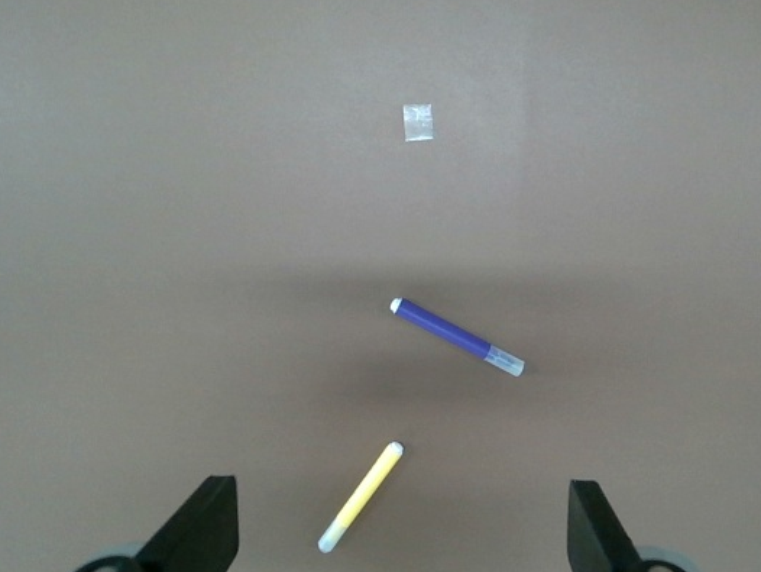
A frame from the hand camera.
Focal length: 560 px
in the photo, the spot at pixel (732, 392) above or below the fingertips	above
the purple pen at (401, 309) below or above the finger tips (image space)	above
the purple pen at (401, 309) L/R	left
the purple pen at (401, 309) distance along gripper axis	341 mm
